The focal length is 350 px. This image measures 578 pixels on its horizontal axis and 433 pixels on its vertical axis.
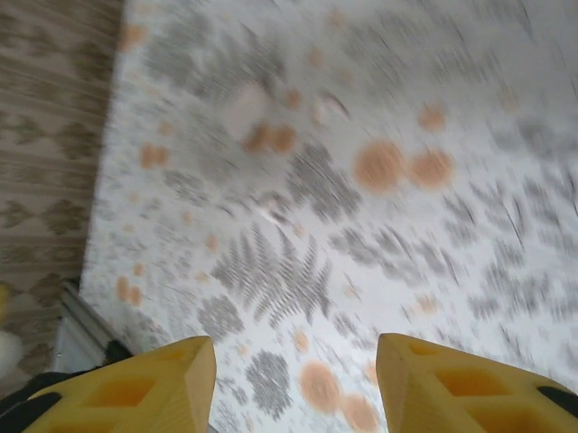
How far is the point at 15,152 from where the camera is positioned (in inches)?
22.37

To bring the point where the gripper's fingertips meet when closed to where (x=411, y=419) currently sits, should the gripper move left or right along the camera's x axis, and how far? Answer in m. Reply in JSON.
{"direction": "right", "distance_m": 0.023}

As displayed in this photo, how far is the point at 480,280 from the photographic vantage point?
23.1 cm

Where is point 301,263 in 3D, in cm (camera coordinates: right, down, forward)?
(0.9, 4.4, 32.4)

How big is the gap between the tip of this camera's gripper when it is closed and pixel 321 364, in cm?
23.1

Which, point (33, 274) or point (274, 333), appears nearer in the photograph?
point (274, 333)

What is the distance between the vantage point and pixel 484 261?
0.757 ft

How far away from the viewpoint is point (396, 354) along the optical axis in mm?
77

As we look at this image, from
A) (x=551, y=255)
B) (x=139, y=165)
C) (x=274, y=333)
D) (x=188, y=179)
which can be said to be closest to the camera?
(x=551, y=255)

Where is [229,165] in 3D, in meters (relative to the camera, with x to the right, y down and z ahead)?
(-0.069, -0.056, 0.393)

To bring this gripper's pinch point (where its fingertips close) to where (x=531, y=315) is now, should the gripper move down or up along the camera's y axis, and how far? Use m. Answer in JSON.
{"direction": "down", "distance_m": 0.025}

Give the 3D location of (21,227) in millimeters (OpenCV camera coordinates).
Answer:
(-465, 20, 599)

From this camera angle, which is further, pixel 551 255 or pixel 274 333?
pixel 274 333

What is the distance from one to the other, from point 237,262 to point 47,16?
1.731 feet

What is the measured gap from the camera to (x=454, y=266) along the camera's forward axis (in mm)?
242

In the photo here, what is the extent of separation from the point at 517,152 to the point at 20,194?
27.68 inches

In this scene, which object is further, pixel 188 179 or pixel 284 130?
pixel 188 179

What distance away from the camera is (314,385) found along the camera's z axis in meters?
0.306

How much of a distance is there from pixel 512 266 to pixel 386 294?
0.289ft

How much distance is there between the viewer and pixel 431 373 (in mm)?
68

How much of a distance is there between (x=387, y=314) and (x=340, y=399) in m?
0.086

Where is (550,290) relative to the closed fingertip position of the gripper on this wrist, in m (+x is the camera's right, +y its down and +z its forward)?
(0.153, 0.009, 0.115)

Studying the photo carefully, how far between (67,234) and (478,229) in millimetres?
689

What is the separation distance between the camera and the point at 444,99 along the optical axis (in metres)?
0.253

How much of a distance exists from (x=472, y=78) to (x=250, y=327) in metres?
0.292

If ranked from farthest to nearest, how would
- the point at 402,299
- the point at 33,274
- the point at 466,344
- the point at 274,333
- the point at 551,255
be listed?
the point at 33,274 → the point at 274,333 → the point at 402,299 → the point at 466,344 → the point at 551,255

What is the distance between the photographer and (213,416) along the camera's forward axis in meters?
0.385
